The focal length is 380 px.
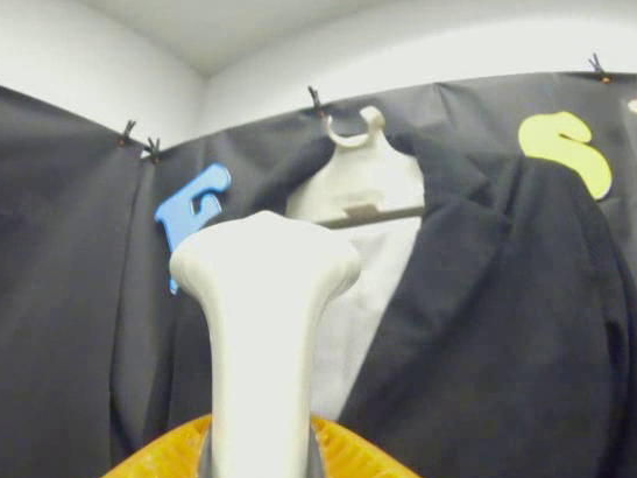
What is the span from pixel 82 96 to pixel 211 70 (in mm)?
987

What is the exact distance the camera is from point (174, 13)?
1518 millimetres

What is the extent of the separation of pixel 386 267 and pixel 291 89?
1.499 metres

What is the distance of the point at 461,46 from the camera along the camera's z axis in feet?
3.783

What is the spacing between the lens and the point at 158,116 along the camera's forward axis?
161.7 cm

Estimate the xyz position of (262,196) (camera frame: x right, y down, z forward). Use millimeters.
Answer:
(-54, -48, 363)

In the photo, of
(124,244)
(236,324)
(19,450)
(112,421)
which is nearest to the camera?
(236,324)

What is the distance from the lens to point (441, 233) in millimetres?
258

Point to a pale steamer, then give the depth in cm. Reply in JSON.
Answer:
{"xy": [262, 388], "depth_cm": 11.4}

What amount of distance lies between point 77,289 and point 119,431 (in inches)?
16.51

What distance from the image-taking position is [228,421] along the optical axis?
4.19 inches

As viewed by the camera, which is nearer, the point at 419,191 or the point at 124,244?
the point at 419,191

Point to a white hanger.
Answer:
(367, 174)

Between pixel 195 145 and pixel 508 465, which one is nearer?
pixel 508 465

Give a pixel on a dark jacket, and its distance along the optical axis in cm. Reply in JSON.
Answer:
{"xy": [501, 331], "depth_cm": 22.1}

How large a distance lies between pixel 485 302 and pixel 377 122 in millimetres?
238

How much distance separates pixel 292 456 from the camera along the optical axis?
0.100 metres

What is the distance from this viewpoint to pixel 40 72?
1.033 meters

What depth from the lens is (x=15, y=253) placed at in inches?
25.75

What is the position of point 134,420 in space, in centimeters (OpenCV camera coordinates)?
(-40.9, 47.4, 68.5)
